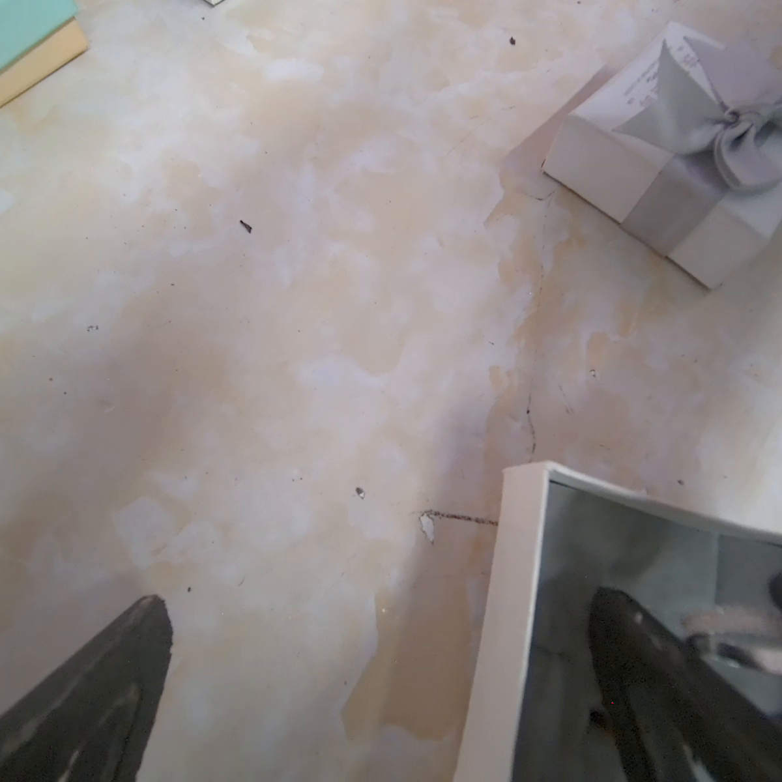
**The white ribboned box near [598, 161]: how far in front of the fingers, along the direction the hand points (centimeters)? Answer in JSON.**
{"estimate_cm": 11.1}

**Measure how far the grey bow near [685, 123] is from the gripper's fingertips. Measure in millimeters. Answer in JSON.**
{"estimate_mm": 167}

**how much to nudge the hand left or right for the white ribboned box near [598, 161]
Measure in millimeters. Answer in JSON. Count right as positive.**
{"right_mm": 81}

